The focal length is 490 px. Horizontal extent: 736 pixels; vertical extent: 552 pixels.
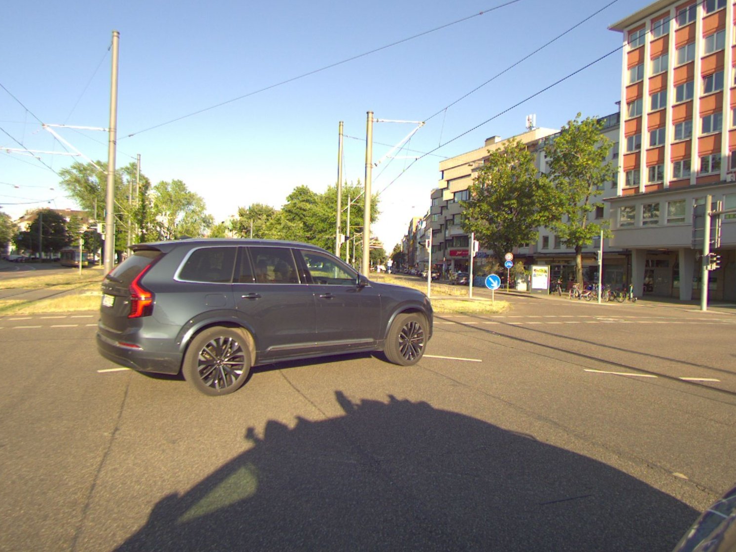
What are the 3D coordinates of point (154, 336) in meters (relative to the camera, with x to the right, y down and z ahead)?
(-2.20, 0.60, 4.88)

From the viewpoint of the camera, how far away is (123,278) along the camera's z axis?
494 cm

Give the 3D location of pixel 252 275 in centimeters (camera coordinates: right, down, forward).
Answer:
(-141, -1, 582)

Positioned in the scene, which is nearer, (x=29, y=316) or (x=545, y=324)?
(x=29, y=316)

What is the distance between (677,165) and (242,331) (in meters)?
42.8

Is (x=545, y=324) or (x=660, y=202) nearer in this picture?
(x=545, y=324)

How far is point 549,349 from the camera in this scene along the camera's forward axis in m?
9.38

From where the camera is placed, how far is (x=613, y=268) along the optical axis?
52676 mm

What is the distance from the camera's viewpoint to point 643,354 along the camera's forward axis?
30.8 feet

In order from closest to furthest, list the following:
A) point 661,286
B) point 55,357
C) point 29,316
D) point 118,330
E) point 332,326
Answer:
point 118,330 → point 332,326 → point 55,357 → point 29,316 → point 661,286

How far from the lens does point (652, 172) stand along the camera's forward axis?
136 ft

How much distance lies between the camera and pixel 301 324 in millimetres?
6033

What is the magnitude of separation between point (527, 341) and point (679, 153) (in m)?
36.5

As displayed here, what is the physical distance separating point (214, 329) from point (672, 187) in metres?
41.9

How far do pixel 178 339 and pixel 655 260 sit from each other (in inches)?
2167

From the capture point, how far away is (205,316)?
5227mm

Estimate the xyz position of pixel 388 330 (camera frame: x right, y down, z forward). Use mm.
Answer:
(282, 752, 7084)

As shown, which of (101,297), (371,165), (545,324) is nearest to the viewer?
(101,297)

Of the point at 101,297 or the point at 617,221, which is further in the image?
the point at 617,221

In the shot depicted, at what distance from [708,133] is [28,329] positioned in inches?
1695

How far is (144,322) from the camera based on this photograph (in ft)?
16.0

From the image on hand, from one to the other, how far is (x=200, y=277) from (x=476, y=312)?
12.9 m

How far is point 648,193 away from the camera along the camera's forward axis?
1608 inches
